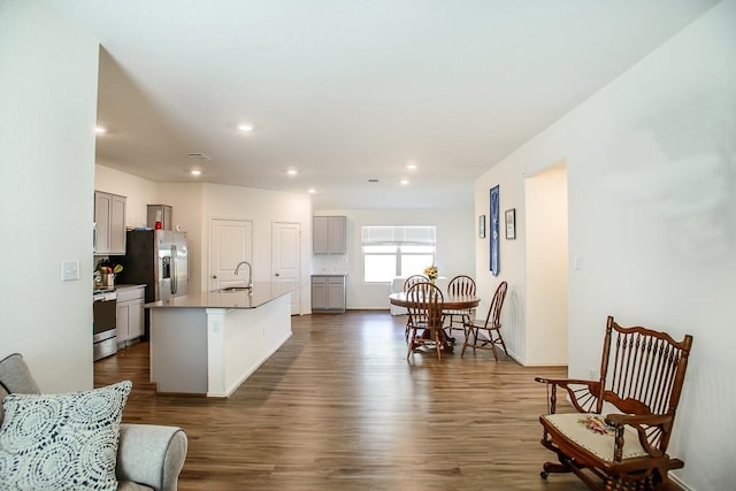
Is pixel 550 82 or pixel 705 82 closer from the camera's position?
pixel 705 82

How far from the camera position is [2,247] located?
1.64 m

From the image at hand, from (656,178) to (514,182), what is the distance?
7.86ft

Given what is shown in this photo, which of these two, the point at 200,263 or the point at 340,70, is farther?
the point at 200,263

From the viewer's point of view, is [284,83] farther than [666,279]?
Yes

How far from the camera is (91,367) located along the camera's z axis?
217cm

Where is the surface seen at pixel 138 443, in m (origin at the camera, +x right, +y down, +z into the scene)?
(-0.89, 0.76, 1.48)

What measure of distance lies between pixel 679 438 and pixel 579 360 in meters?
1.10

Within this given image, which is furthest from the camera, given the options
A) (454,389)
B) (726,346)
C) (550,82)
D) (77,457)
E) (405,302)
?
(405,302)

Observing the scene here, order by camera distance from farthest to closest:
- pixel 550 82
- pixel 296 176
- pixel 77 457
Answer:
pixel 296 176 > pixel 550 82 > pixel 77 457

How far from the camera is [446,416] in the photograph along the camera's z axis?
3.08m

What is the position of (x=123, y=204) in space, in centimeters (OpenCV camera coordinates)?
(-353, -60, 552)

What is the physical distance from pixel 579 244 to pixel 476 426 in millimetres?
1718

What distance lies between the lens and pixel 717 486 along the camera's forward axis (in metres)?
1.91

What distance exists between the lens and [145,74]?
2.63 metres

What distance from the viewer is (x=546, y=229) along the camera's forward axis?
171 inches

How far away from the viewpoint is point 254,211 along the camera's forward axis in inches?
289

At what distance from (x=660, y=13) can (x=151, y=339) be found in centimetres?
445

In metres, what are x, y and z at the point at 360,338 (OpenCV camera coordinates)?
(-0.12, 1.46, 5.98)

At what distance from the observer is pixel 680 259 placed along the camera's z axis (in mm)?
2135

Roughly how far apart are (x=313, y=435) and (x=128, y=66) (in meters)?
2.83

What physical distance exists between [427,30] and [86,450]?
2441mm

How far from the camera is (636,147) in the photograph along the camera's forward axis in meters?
2.49
